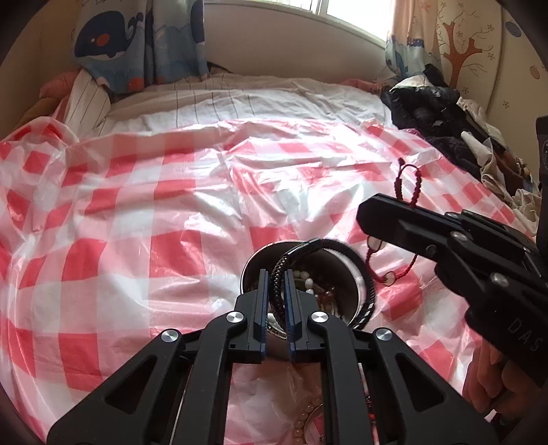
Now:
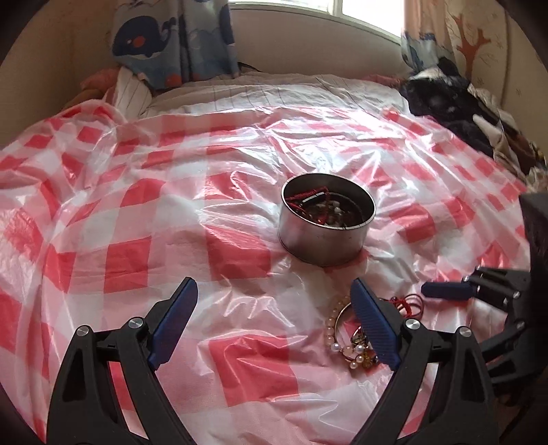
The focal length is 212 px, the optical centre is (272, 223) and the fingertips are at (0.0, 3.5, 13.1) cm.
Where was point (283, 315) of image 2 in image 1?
[248, 423]
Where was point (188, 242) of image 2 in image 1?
[135, 351]
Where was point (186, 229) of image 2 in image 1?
[130, 335]
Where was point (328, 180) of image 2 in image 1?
[299, 247]
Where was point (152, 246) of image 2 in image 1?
[99, 349]
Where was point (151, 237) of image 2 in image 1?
[97, 335]
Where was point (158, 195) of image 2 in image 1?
[97, 272]
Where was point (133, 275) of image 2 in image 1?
[89, 377]
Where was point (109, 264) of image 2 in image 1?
[64, 357]
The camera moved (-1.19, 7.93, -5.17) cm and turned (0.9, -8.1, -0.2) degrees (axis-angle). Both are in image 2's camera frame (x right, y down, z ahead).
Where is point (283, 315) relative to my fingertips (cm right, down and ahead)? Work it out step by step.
Match in image 1: (248, 423)
Lens distortion: too large to triangulate
Depth ≈ 15.2 cm
Right of the camera ≈ 0.8 cm
Down from the camera ≈ 7.1 cm
From the fingertips = (right, down, depth) - fingertips = (0.8, 7.1, 15.2) - (0.0, 3.5, 13.1) = (0.8, 3.6, 2.1) cm
Between the fingers? no
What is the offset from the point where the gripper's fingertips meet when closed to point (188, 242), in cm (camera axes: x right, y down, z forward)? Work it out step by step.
Match in image 1: (135, 351)
Lens distortion: too large to triangulate
Depth ≈ 17.5 cm
Right of the camera ≈ -7.4 cm
Down from the camera ≈ 1.7 cm
From the fingertips = (right, down, depth) - fingertips = (-7.4, 1.7, 17.5) - (0.0, 3.5, 13.1) = (-7.4, -1.8, 4.4) cm
Between the fingers? no
